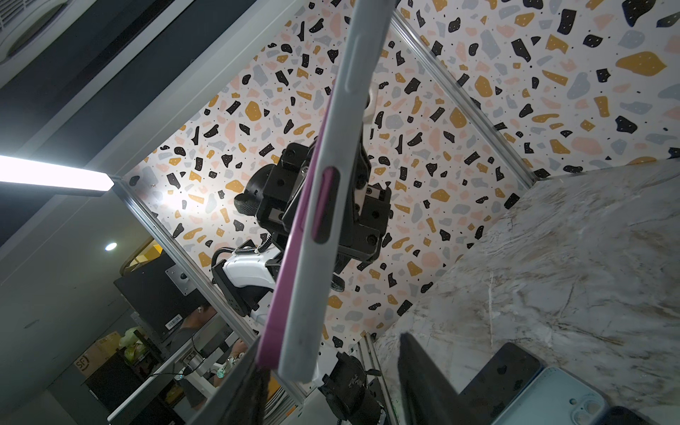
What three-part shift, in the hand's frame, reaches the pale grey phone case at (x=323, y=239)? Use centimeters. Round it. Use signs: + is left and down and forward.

0, -5, 0

